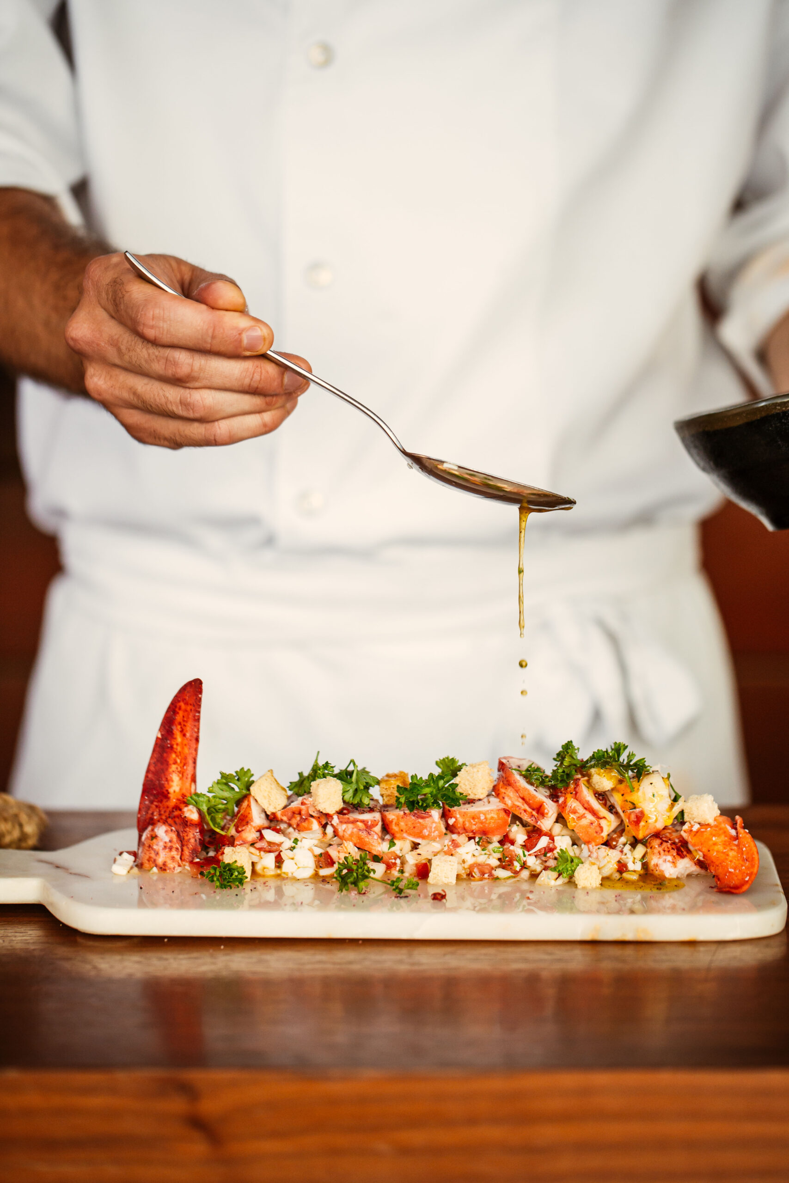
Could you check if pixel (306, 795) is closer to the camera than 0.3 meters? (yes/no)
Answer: no
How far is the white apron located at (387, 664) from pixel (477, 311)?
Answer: 0.182 meters
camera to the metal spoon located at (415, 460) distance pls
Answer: 0.673 meters
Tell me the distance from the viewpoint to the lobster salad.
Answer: 0.660 meters
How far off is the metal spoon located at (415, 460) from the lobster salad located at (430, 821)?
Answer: 0.148 meters
